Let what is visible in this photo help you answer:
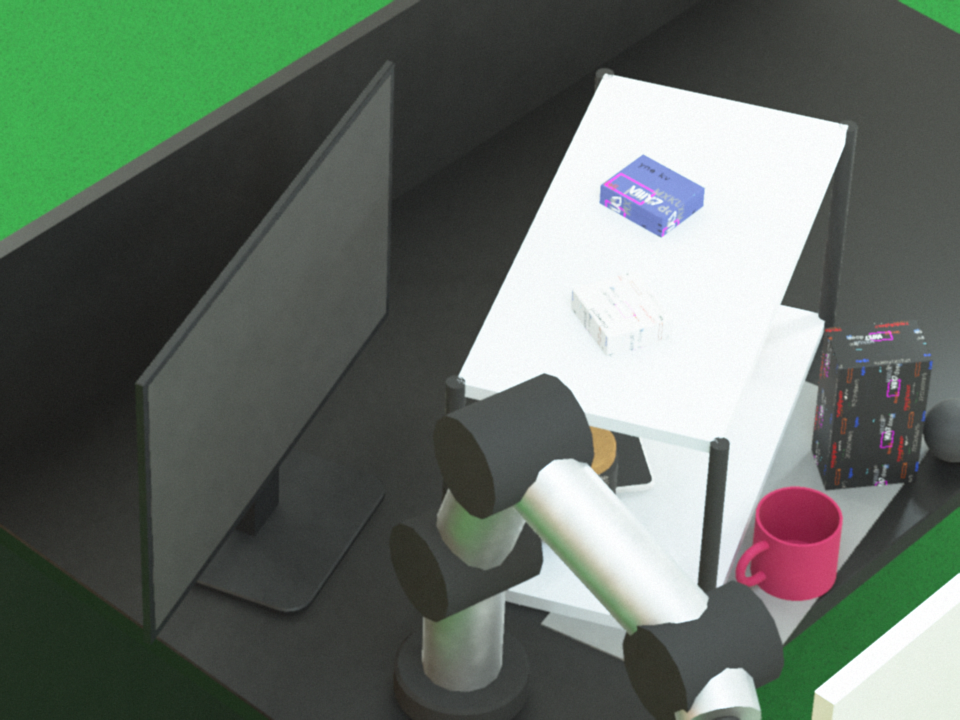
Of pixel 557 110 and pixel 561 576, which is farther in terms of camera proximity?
pixel 557 110

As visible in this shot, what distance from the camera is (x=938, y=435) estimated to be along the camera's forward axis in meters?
4.28

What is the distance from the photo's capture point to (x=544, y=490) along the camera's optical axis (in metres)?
3.73

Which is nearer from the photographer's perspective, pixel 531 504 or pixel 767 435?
pixel 531 504

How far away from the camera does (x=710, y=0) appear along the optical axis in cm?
492.0

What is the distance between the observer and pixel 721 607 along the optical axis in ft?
12.32

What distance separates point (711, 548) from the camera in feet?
13.12

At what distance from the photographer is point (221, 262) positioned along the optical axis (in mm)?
4423

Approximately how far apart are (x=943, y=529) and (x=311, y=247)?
1.41 m

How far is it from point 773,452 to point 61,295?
754mm

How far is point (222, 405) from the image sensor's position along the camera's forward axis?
3.96 meters

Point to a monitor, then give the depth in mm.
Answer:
[270, 390], 4076 mm

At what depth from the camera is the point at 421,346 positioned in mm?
4436

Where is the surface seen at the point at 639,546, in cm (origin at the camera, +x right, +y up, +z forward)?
(14.4, -16.9, 374.4)

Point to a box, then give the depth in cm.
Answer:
[652,195], 415.7 cm

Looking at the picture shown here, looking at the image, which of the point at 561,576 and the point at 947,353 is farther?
the point at 947,353

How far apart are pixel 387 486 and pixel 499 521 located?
475 millimetres

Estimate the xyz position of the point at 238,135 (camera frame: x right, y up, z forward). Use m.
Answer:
(-0.253, 0.235, 4.334)

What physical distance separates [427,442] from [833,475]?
1.392 feet
